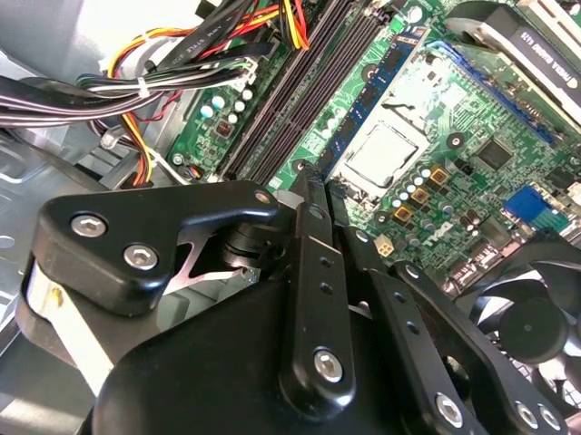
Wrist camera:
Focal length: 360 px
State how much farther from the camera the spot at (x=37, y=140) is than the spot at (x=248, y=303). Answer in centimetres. 10 centimeters.
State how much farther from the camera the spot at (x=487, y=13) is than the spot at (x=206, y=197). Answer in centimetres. 4 centimeters.
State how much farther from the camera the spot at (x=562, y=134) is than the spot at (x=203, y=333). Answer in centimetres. 12 centimeters.
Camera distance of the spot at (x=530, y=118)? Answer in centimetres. 21 centimeters.
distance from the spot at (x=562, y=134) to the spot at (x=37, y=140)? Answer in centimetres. 27 centimeters.
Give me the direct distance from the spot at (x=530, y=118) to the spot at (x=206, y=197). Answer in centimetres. 20 centimeters.
